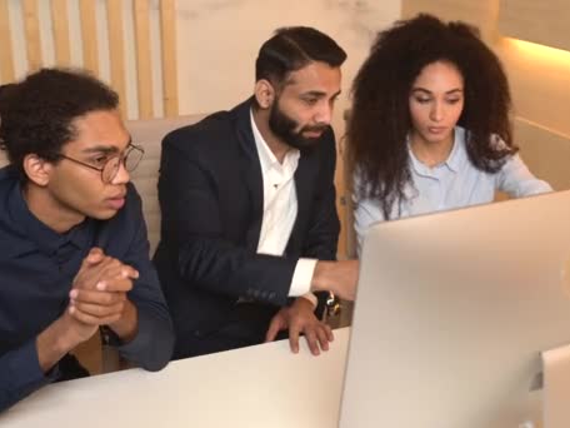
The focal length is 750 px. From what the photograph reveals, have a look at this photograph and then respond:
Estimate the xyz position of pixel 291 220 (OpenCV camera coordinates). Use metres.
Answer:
(0.02, 0.02, 1.81)

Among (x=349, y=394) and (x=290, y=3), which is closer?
(x=349, y=394)

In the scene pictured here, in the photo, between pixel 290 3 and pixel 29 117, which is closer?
pixel 29 117

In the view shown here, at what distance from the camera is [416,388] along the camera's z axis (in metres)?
0.87

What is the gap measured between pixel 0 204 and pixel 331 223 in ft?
2.89

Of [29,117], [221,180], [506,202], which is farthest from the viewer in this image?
[221,180]

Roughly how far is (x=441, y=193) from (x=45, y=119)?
3.20ft

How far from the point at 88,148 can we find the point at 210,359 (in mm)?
424

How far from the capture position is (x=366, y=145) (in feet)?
6.04

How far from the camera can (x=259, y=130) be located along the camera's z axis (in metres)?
1.68

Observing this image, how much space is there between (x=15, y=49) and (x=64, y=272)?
1543mm

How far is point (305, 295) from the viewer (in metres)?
1.66

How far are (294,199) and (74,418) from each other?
0.81 meters

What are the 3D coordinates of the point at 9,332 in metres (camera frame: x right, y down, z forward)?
(-0.48, 0.21, 1.31)

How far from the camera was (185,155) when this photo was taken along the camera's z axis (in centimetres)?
160

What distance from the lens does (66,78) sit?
1359 mm

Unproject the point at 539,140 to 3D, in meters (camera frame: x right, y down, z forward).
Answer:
(0.77, -0.22, 2.27)

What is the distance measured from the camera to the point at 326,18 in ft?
10.1

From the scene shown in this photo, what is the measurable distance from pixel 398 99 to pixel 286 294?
0.61m

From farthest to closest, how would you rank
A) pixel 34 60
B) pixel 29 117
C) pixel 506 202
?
pixel 34 60 → pixel 29 117 → pixel 506 202

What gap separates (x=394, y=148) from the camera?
1815 millimetres

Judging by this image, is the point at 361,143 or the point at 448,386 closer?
the point at 448,386

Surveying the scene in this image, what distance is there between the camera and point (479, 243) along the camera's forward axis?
31.7 inches
